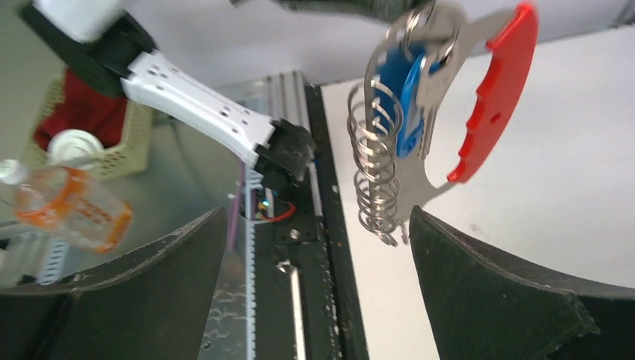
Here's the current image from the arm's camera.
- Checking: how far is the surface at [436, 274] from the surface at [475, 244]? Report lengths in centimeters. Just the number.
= 2.0
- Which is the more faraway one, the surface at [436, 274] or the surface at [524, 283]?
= surface at [436, 274]
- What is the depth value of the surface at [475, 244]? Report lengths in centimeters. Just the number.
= 10.0
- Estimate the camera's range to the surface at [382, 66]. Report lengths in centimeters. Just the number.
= 10.9
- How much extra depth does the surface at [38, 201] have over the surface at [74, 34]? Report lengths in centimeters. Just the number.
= 8.4
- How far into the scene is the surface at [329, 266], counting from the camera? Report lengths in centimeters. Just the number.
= 49.9
